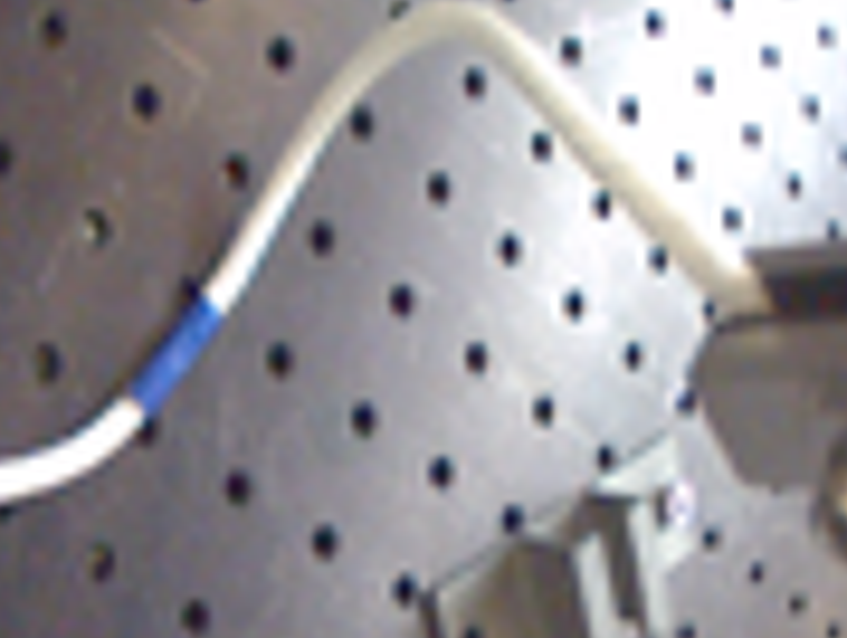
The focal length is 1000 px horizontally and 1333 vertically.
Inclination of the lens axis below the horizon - 60 degrees
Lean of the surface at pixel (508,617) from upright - 88 degrees
